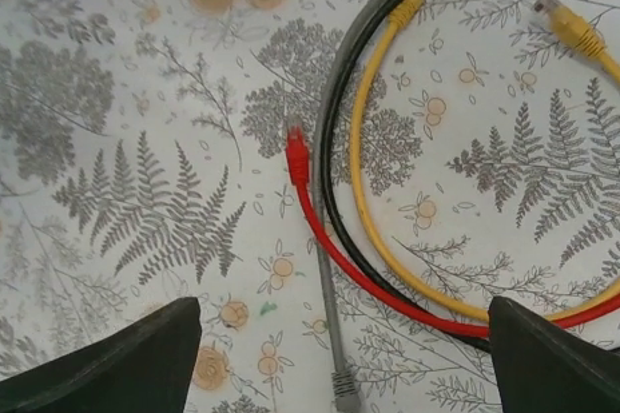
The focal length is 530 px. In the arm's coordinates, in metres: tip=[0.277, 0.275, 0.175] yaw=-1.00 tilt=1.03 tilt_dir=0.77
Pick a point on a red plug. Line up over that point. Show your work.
Red plug: pixel (295, 147)
Going straight down, the gripper lands at: (428, 311)
Gap right in the image ≈ -0.077 m
Gap up in the image ≈ 0.097 m
Image right, in the arm's axes = (cos(yaw), sin(yaw)) = (cos(-1.00), sin(-1.00)) = (0.540, -0.841)
Image up, in the arm's axes = (-sin(yaw), cos(yaw)) = (0.841, 0.540)
Move = gap right × image right + gap up × image up = -0.077 × (0.540, -0.841) + 0.097 × (0.841, 0.540) = (0.040, 0.117) m
New position = tip + move = (0.277, 0.275) + (0.040, 0.117) = (0.317, 0.392) m
Distance to move = √(0.040² + 0.117²) = 0.124 m
Lined up already (within 0.02 m)? 0.124 ≥ 0.02, so no
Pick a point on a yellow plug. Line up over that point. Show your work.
Yellow plug: pixel (571, 27)
Going straight down, the gripper lands at: (428, 311)
Gap right in the image ≈ 0.078 m
Gap up in the image ≈ 0.145 m
Image right, in the arm's axes = (cos(yaw), sin(yaw)) = (cos(-1.00), sin(-1.00)) = (0.540, -0.841)
Image up, in the arm's axes = (-sin(yaw), cos(yaw)) = (0.841, 0.540)
Move = gap right × image right + gap up × image up = 0.078 × (0.540, -0.841) + 0.145 × (0.841, 0.540) = (0.164, 0.013) m
New position = tip + move = (0.277, 0.275) + (0.164, 0.013) = (0.441, 0.288) m
Distance to move = √(0.164² + 0.013²) = 0.165 m
Lined up already (within 0.02 m)? 0.165 ≥ 0.02, so no
